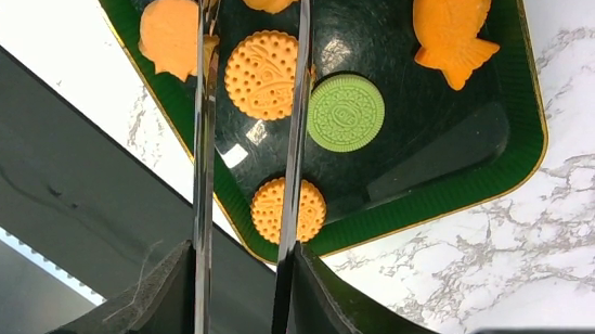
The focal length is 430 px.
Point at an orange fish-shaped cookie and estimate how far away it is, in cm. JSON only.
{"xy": [451, 7], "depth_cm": 19.8}
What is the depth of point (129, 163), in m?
0.277
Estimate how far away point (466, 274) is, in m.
0.300
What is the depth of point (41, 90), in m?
0.258
